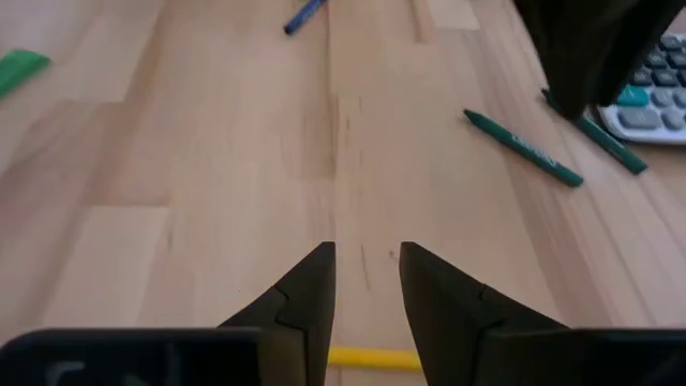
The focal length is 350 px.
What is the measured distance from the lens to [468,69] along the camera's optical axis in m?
0.276

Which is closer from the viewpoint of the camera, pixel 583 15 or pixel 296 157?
pixel 583 15

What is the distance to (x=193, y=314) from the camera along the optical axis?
16.1 centimetres

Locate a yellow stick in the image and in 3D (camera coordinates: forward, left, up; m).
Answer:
(375, 358), at (0.156, -0.015, -0.073)

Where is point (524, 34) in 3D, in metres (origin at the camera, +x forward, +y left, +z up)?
(0.309, -0.165, 0.146)

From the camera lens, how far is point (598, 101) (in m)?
0.191

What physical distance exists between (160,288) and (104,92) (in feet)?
0.494

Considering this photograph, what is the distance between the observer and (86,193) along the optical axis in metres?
0.190

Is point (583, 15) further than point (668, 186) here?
No

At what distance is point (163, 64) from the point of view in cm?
25.0

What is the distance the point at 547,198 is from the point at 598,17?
0.350 feet

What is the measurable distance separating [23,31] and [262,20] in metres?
0.176

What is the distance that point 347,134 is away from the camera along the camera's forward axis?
8.98 inches

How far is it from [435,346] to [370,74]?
0.222 meters

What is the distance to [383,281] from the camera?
0.581 ft

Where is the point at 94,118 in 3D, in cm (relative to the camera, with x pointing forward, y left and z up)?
(21.9, 15.8, 5.0)

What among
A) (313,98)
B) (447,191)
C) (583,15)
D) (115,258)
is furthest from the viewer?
(313,98)

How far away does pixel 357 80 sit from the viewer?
0.845 ft
